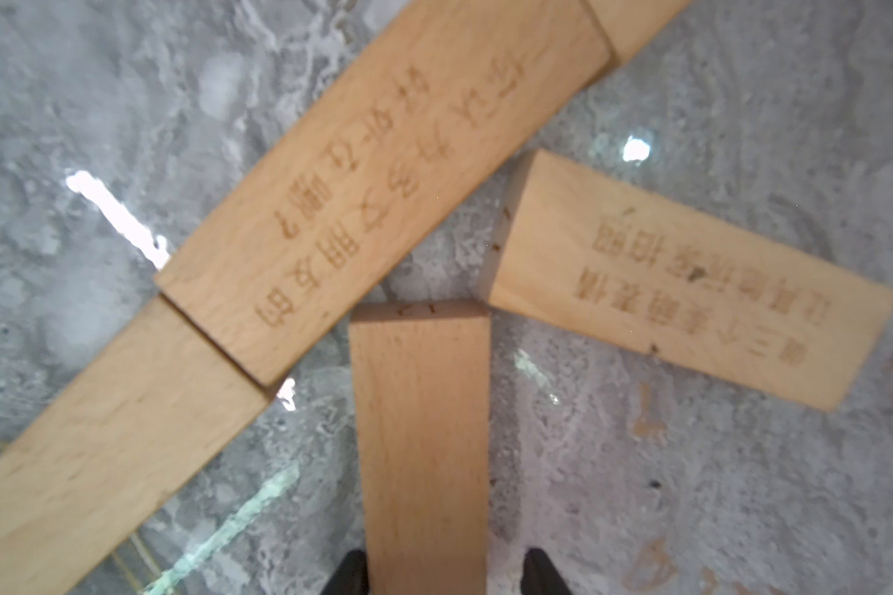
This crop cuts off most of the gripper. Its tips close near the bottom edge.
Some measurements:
Identify whether the end effector should move up or down in the wrist image to point at the plain wooden bar at (x=425, y=464). Use a full sentence.
Answer:
To aim directly at the plain wooden bar at (x=425, y=464), the end effector must shift, in its own camera frame, up.
Could you tell me the side and height adjustment to line the gripper up with the engraved bar at (x=693, y=278) in centimetres? Round it. Use a full sentence.
Answer:
Getting the TCP in line with the engraved bar at (x=693, y=278) takes 4 cm to the right and 6 cm up.
Give the depth of the plain wooden bar at (x=425, y=464) relative to the camera. [centimetres] Round it. Use a full sentence.
Answer:
The z-distance from the camera to the plain wooden bar at (x=425, y=464) is 8 cm.
